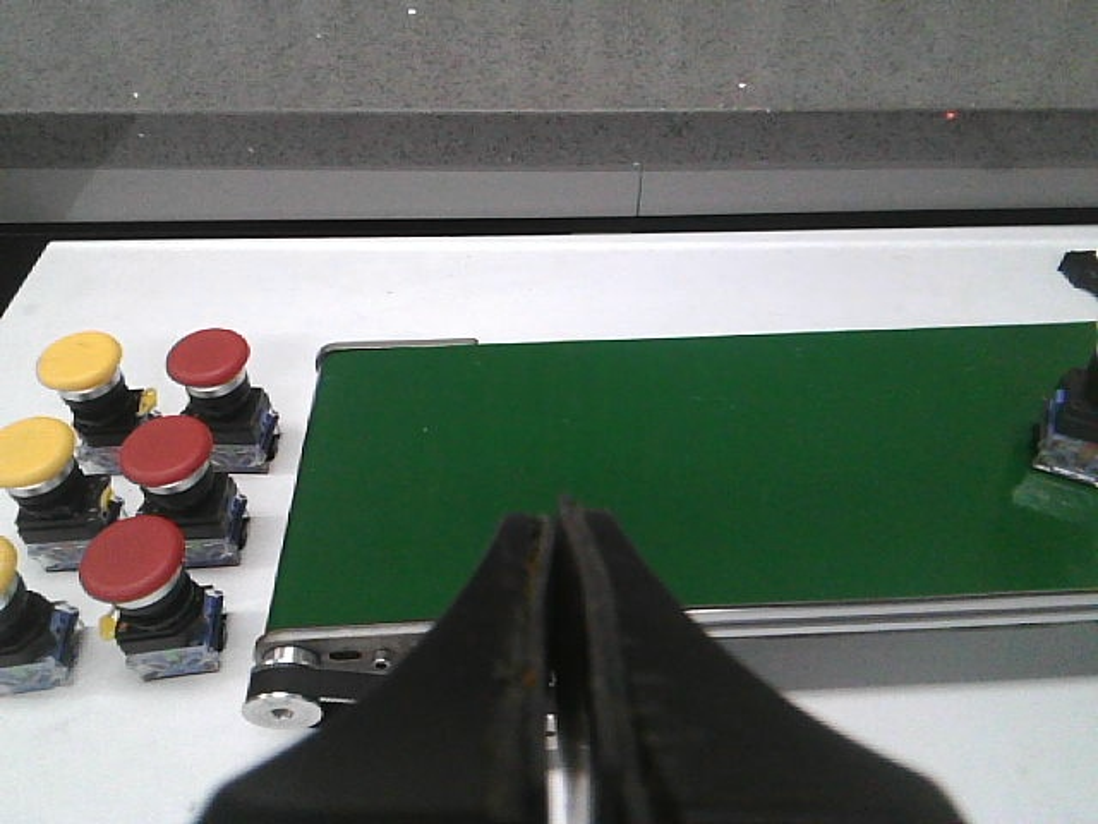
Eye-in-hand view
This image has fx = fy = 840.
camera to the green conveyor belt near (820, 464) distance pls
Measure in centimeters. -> It's 36.6 cm away.
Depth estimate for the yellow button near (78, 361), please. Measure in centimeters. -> It's 40.2 cm away.
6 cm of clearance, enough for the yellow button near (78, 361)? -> yes
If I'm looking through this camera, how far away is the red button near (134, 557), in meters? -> About 0.327 m.
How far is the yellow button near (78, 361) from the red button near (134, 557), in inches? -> About 4.9 in, straight-line.
